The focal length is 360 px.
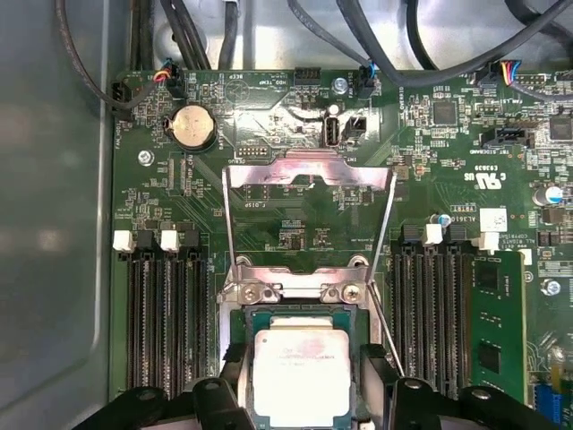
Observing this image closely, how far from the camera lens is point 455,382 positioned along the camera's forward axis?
0.164 metres

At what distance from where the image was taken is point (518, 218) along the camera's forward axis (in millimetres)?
171

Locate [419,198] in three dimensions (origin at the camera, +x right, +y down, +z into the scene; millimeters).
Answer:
(65, -10, 172)

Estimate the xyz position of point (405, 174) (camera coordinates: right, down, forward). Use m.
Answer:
(0.058, -0.021, 0.170)

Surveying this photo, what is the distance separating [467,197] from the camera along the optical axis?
0.172 meters

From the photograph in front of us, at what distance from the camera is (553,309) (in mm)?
169

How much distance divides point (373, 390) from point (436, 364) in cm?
5.3

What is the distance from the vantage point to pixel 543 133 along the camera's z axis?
174mm

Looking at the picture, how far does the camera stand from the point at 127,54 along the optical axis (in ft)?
0.611

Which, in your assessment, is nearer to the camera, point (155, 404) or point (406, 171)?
point (155, 404)

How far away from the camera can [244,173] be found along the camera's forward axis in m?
0.125

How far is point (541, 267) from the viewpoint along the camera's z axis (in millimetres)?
170

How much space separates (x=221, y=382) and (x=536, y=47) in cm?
22.0

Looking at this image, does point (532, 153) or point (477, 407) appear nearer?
point (477, 407)

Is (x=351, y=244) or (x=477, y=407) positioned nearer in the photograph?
(x=477, y=407)

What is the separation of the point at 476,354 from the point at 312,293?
0.255 feet
